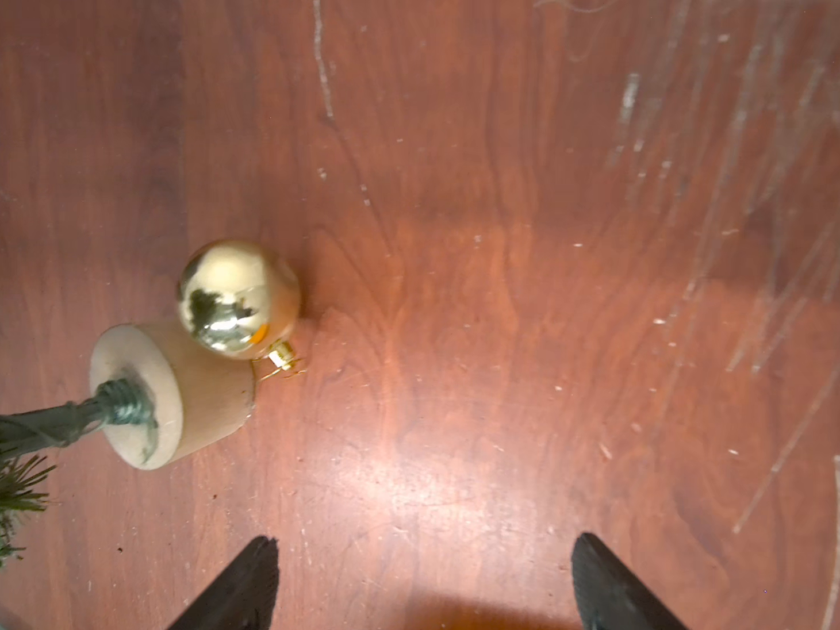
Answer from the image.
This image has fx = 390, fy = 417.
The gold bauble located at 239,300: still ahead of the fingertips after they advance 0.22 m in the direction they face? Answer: No.
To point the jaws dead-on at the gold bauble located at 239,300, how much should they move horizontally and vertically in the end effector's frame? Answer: Left by 0.085 m, then up by 0.025 m.
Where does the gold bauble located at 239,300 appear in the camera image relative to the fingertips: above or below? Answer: Above.
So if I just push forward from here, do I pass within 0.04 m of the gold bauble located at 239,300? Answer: No.
